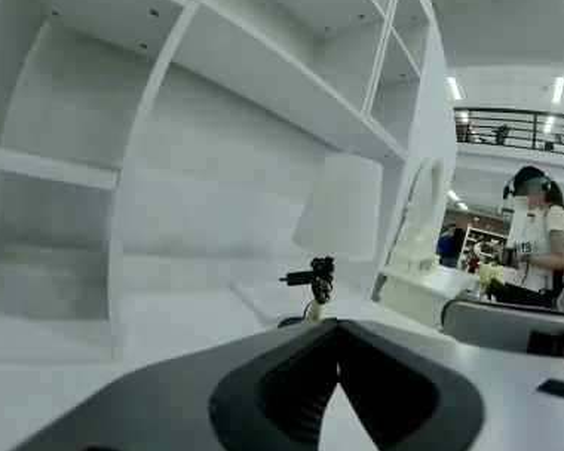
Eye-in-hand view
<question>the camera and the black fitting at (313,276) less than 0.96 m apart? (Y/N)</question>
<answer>Y</answer>
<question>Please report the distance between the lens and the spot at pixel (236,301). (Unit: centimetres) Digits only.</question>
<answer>57.2</answer>
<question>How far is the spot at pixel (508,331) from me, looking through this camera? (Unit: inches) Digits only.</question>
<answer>3.1</answer>
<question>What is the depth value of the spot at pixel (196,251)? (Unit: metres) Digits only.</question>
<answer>0.593</answer>
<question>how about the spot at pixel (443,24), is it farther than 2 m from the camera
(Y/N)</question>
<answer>Y</answer>
